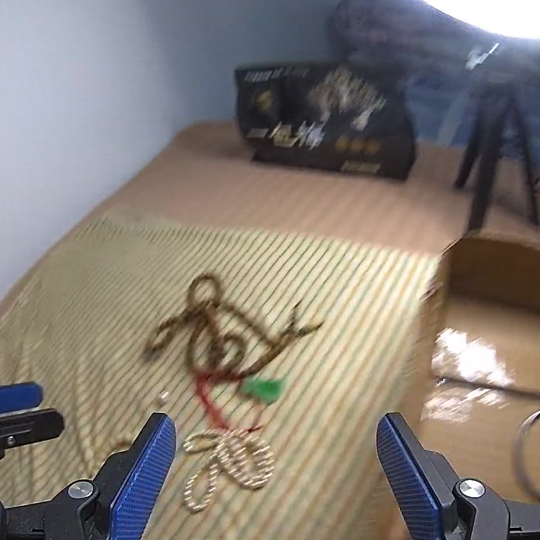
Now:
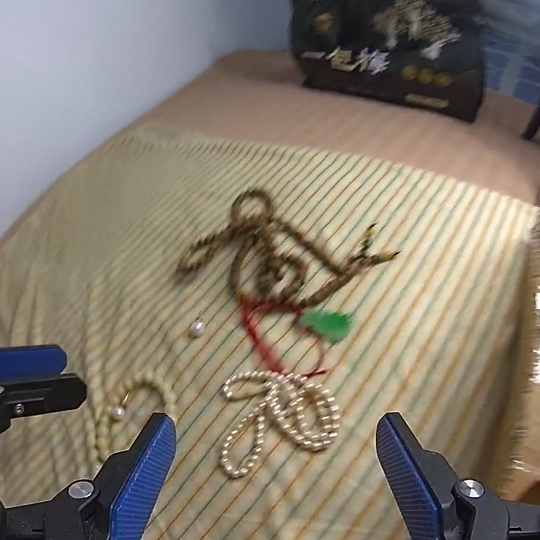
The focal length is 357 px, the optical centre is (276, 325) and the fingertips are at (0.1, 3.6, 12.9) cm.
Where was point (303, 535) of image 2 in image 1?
out of view
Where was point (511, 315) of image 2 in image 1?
[415, 370]
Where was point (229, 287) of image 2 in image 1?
[186, 363]
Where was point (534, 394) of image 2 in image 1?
[437, 435]
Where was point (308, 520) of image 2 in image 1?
out of view
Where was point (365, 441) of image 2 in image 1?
[293, 479]
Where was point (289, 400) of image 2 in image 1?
[234, 450]
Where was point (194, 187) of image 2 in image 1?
[157, 272]
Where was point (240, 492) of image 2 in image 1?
[201, 521]
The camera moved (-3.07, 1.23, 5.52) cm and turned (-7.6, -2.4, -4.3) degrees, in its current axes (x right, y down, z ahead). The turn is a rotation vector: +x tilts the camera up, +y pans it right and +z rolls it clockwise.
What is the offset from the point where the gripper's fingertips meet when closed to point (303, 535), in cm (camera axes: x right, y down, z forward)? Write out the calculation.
In image 1: out of view, so can't triangulate
Estimated depth: about 14.8 cm
Right of the camera: about 1.3 cm
Down from the camera: about 10.0 cm
Offset = (right, down, depth) - fingertips = (1.3, 10.0, 14.8) - (0.1, 3.6, 12.9) = (1.2, 6.4, 1.9) cm
Would closing now pinch that exact spot? no
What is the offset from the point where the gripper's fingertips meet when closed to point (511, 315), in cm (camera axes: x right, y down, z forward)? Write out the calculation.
In image 1: (415, 370)
Lens distortion: too large to triangulate
Estimated depth: about 18.1 cm
Right of the camera: about 14.2 cm
Down from the camera: about -0.6 cm
Offset = (right, down, depth) - fingertips = (14.2, -0.6, 18.1) - (0.1, 3.6, 12.9) = (14.1, -4.2, 5.2) cm
Would closing now pinch that exact spot? no
